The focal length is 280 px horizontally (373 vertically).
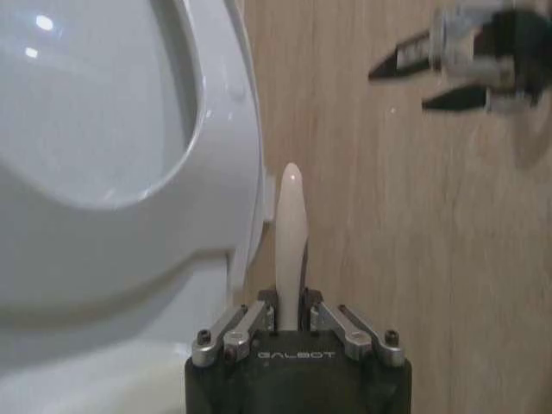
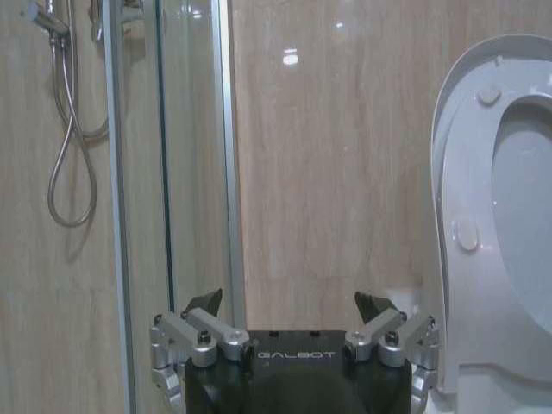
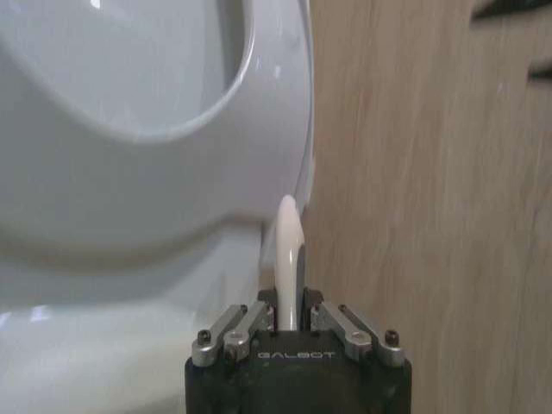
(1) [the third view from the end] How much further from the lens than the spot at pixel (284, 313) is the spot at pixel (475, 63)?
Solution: 1.3 in
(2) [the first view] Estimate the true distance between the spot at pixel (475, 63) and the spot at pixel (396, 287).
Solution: 15.2 in
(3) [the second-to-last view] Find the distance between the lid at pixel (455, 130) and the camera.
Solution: 19.5 in
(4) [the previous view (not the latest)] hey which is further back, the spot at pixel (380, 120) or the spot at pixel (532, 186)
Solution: the spot at pixel (380, 120)
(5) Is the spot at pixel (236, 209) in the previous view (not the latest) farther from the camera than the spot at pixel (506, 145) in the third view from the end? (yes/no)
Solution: yes
